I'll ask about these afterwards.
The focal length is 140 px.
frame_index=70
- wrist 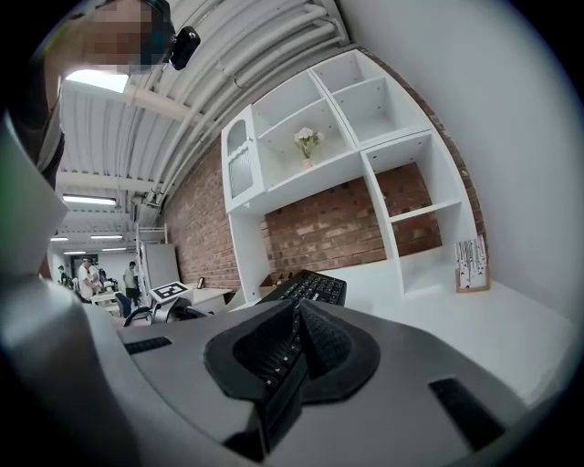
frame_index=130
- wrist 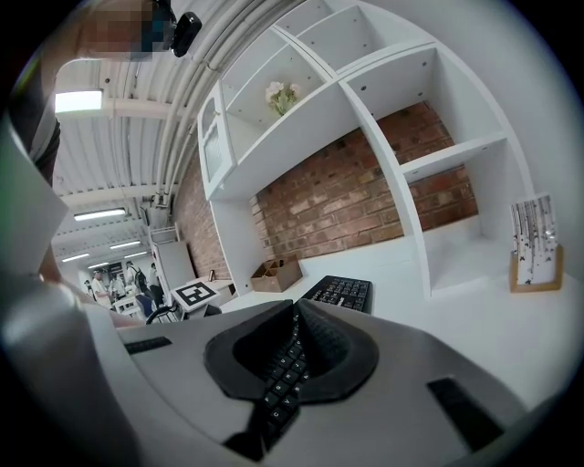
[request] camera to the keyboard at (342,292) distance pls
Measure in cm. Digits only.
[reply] 31.7
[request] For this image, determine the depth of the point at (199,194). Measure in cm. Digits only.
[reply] 151.8
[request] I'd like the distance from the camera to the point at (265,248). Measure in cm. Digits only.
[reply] 92.3
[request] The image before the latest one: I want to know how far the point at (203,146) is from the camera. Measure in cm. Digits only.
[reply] 152.2
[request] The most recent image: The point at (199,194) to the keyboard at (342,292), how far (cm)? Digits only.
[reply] 188.9
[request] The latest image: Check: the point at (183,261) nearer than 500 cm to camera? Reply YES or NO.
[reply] YES
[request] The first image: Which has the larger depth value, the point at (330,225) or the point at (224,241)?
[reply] point at (224,241)
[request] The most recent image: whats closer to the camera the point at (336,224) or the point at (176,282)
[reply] point at (336,224)
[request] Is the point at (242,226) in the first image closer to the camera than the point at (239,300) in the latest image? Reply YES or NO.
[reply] NO
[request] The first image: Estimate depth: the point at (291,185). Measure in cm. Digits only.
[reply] 60.2
